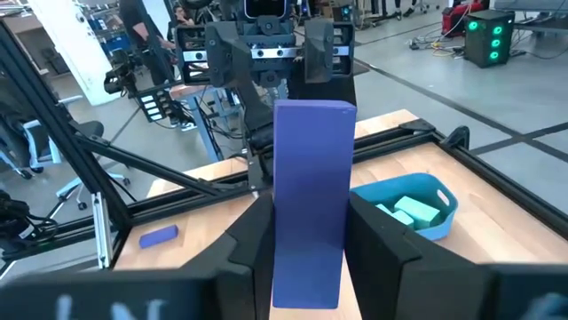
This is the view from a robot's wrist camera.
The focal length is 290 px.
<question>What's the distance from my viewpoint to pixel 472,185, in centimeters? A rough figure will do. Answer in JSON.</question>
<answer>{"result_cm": 50}</answer>
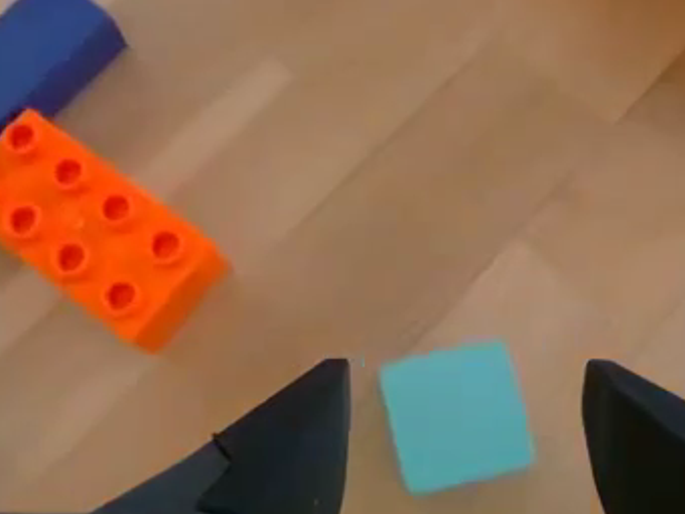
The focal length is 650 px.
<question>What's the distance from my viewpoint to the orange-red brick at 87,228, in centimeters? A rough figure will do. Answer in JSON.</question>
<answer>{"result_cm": 17}</answer>
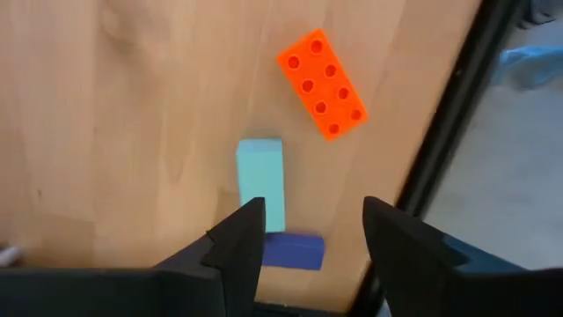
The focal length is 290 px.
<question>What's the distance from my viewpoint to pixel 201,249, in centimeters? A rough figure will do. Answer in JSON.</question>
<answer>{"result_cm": 7}</answer>
